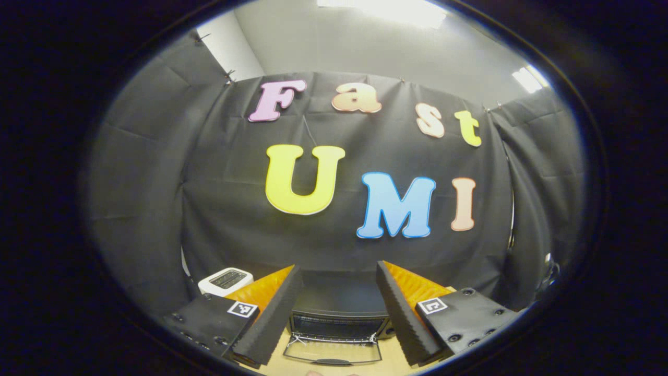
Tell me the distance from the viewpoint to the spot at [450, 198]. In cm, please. 70.6
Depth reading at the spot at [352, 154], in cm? 73.0
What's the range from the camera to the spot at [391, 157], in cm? 72.8
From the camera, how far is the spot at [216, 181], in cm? 69.7
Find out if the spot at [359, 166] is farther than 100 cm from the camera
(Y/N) N
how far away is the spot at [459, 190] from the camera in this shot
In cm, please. 70.6
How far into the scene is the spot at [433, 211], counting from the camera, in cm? 70.0
